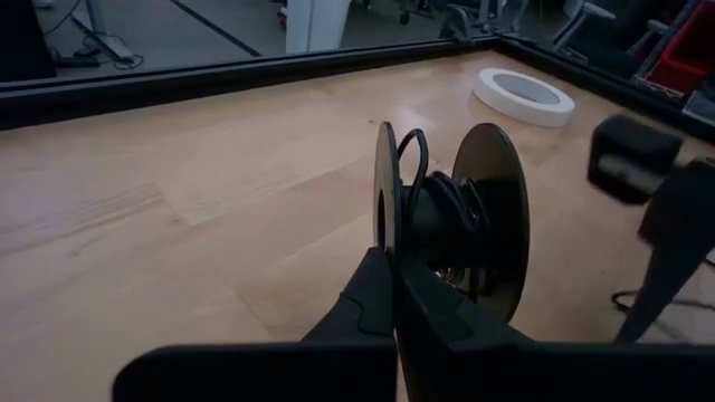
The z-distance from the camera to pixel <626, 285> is 8.8 inches.
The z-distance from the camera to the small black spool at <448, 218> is 4.8 inches.
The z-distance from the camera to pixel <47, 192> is 7.2 inches.
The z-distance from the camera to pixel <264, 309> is 6.3 inches.
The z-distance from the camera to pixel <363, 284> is 3.2 inches.
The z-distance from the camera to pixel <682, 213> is 6.3 inches.
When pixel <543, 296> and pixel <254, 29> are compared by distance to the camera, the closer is pixel <543, 296>.
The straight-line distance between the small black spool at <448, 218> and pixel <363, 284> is 2.0 inches.
